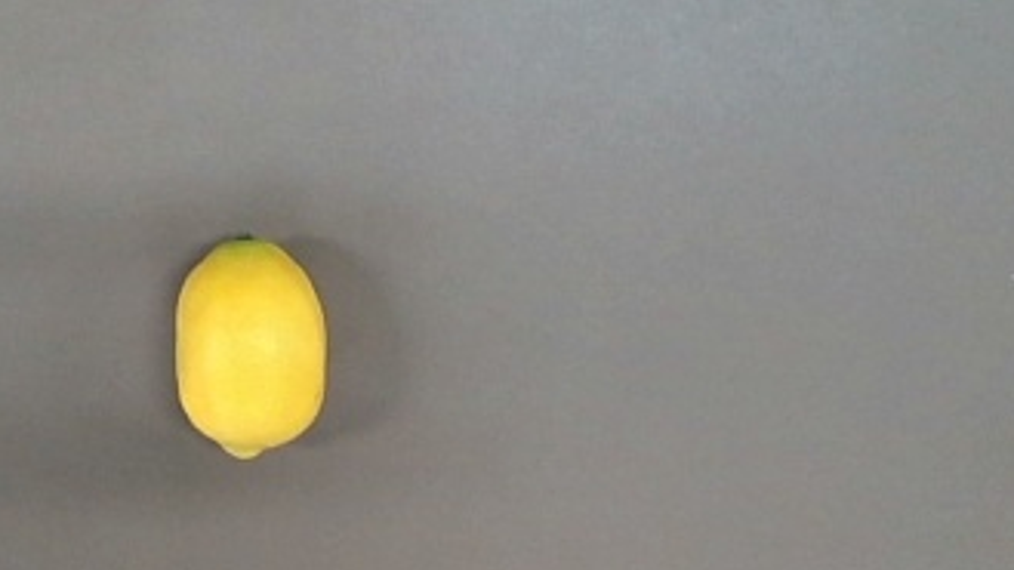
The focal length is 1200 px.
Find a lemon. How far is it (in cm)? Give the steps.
Pixel: (251, 312)
Edge pixels: (251, 238), (251, 457)
Apparent size = 457 − 238 = 219 px
True size ≈ 9.1 cm
Distance from the camera = focal length × true size ÷ apparent size = 1200 × 9.1 ÷ 219 = 49.9 cm
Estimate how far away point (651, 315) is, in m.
0.522
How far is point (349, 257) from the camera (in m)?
0.520
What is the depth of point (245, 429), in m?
0.493
